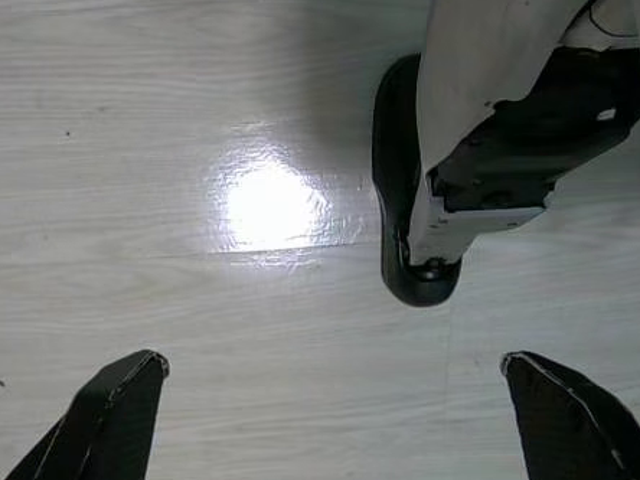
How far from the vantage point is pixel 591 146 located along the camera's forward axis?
233 millimetres

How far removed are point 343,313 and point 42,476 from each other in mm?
463

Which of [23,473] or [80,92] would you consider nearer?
[23,473]

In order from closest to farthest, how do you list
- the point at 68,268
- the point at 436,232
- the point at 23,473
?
the point at 23,473 → the point at 436,232 → the point at 68,268

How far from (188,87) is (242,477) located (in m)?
0.37

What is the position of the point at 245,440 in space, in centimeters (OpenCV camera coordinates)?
(-7.2, 19.2, 55.0)

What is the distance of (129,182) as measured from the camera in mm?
469

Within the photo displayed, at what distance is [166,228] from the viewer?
19.12 inches

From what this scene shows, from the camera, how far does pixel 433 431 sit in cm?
57.6

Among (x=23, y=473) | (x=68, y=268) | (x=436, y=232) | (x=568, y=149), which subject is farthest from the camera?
(x=68, y=268)

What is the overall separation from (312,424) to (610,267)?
30.9 centimetres

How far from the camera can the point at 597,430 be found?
3.22 inches

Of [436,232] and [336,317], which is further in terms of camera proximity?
[336,317]

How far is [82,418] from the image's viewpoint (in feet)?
0.26

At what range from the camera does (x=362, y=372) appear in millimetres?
546

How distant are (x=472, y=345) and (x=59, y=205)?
0.38 metres

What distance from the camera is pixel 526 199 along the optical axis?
0.995 ft

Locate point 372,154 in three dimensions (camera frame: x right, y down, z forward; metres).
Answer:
(0.042, -0.069, 0.487)

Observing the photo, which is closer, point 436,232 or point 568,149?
point 568,149

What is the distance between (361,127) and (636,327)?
1.073ft

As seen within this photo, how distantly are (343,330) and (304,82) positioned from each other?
0.718 ft

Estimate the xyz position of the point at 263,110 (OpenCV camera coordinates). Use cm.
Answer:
(-4.5, -10.1, 46.5)

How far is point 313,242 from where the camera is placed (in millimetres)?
506
